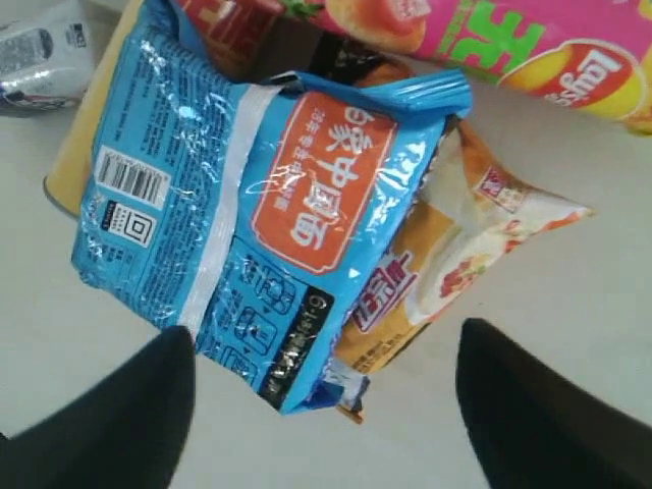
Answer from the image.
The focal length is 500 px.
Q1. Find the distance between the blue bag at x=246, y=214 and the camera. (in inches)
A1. 7.6 inches

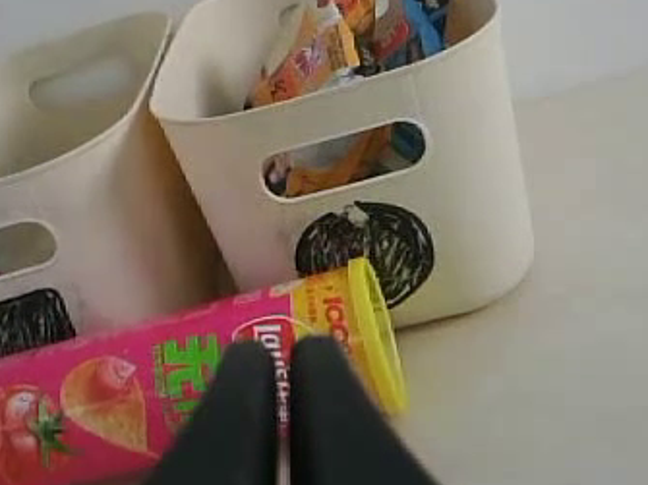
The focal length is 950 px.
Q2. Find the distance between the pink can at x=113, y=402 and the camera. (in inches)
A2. 16.7 inches

